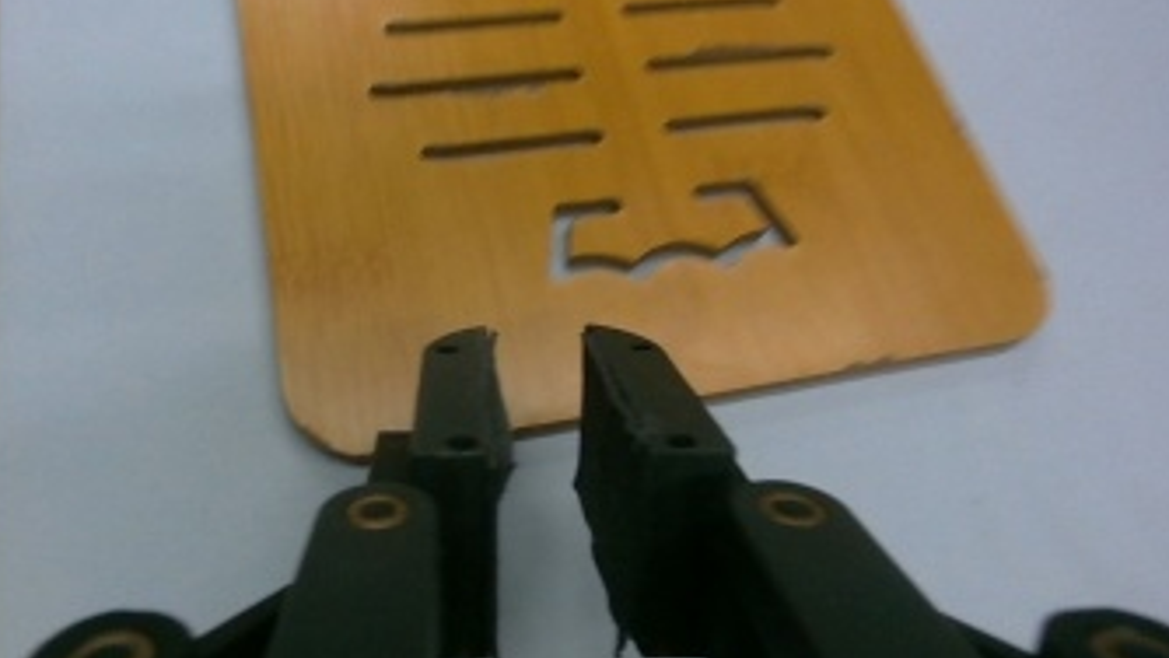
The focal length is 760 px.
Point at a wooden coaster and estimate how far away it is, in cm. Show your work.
Location: (607, 120)
Edge pixels: (264, 189), (945, 110)
Size in the image = sqrt((945 - 264)**2 + (189 - 110)**2) = 686 px
Real size ~ 13.7 cm
Distance from the camera = focal length * real size / size in the image = 760 * 13.7 / 686 = 15.2 cm
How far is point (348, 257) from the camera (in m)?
0.129
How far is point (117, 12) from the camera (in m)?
0.148
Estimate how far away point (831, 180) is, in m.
0.145
